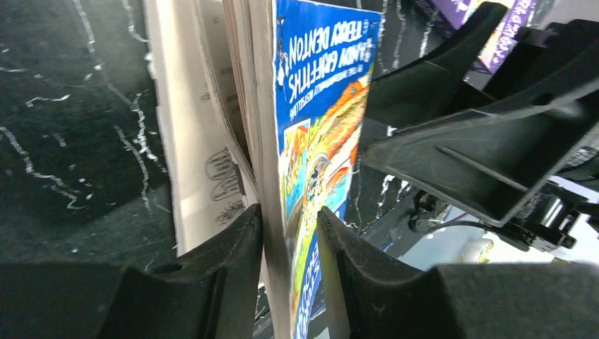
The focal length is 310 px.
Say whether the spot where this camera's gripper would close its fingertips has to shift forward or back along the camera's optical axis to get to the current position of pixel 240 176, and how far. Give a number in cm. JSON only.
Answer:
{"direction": "forward", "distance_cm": 4.5}

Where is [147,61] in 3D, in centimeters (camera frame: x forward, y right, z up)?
(13.4, -6.5, 4.9)

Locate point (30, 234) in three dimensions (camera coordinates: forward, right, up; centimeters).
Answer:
(13.2, -11.5, -2.7)

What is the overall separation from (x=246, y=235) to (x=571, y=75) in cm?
15.3

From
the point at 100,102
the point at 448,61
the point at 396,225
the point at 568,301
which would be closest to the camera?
the point at 568,301

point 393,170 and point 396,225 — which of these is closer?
point 393,170

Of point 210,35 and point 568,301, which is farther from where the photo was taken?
point 210,35

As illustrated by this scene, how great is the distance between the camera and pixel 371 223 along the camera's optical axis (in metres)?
0.352

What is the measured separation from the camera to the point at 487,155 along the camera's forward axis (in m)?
0.153

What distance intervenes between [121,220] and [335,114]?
0.409 ft

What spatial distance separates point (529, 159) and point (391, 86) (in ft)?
0.327

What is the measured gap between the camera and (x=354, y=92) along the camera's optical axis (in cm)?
18.5

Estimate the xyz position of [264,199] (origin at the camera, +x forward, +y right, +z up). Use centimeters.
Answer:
(11.5, -1.1, -1.0)

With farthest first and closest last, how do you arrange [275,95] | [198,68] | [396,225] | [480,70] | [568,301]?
[396,225], [480,70], [198,68], [275,95], [568,301]

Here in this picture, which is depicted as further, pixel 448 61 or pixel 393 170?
pixel 448 61

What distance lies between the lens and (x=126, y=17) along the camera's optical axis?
122 millimetres

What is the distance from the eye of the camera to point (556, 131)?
0.141 m

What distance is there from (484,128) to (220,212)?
0.512ft

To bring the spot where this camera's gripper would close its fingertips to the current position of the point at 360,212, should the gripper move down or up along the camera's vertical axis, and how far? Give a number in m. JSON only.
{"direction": "down", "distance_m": 0.025}

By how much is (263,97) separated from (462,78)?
184mm

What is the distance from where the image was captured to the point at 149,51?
0.436 ft

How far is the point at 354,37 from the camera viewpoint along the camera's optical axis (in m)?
0.154

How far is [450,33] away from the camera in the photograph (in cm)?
26.6

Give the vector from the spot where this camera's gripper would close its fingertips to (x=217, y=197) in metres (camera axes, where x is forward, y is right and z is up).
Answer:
(0.042, -0.045, 0.002)

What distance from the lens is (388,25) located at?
227mm

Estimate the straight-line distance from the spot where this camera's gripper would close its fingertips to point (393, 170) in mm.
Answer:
58

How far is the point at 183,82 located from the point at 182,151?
0.036 metres
